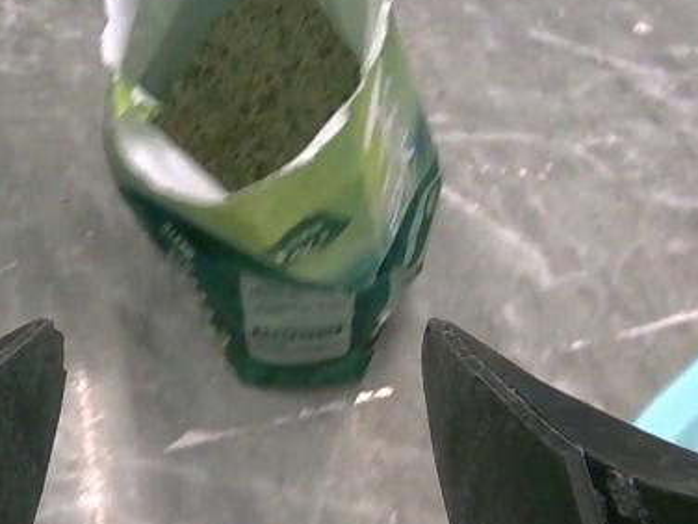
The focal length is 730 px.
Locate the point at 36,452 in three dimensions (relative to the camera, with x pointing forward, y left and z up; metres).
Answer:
(0.128, 0.057, -0.035)

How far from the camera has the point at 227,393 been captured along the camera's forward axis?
35.5 centimetres

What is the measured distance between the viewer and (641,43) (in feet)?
1.52

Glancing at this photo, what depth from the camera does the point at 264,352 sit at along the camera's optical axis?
1.050 feet

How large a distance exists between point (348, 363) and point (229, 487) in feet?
0.26

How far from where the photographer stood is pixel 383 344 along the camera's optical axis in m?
0.37

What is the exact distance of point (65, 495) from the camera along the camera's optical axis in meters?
0.33

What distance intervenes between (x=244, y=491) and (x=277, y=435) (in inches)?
1.18

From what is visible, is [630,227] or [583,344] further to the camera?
[630,227]

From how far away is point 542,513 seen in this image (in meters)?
0.09

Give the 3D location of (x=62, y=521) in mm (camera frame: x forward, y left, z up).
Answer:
(324, 132, -119)

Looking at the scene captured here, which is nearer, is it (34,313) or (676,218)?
(34,313)

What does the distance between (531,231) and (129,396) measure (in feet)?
0.74

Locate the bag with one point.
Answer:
(290, 236)

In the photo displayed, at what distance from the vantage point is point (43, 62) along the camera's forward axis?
1.424ft

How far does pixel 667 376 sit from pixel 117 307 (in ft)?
0.91

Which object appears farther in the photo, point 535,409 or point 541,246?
point 541,246

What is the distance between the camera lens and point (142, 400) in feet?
1.15
